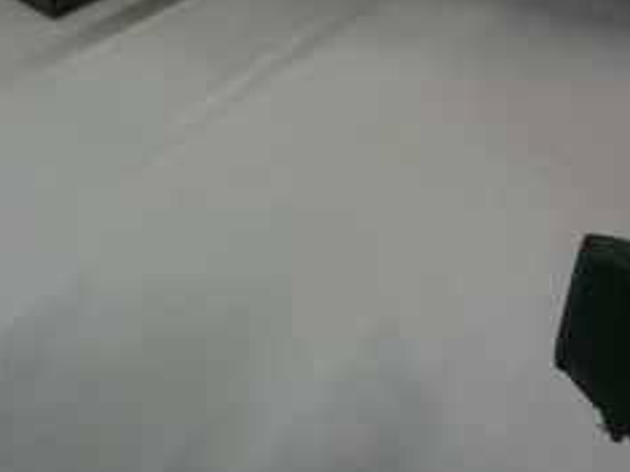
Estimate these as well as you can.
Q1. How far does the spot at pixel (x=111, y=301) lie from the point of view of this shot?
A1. Depth: 159 mm.

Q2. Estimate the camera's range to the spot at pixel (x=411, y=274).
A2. 187 mm.

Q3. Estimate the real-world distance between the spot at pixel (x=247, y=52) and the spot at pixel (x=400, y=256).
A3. The distance is about 118 mm.

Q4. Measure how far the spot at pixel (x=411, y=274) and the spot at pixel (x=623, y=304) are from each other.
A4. Close to 107 mm.

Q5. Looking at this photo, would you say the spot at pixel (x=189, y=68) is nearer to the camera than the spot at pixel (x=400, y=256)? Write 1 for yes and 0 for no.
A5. 0

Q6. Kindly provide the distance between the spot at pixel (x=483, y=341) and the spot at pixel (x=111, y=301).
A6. About 107 mm.

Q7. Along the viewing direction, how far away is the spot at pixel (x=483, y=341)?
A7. The spot at pixel (x=483, y=341) sits about 177 mm away.

